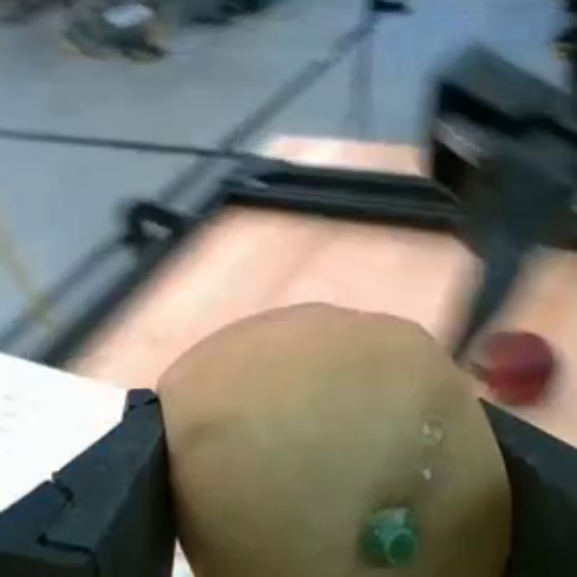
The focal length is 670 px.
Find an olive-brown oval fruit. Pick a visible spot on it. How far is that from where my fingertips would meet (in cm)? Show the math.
Where the fingertips would meet: pixel (322, 421), depth ≈ 11.0 cm
Olive-brown oval fruit: pixel (332, 481), depth ≈ 8.0 cm
Forward = object depth − fingertip depth = 8.0 − 11.0 = -3.0 cm
Right of the fingertips ≈ -0.1 cm
Down from the fingertips ≈ 0.2 cm
Total distance = √(forward² + right² + down²) = √((-3.0)² + (-0.1)² + 0.2²) = 3.0 cm
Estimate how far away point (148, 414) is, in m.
0.098
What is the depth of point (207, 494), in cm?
8.4
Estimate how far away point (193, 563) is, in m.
0.090
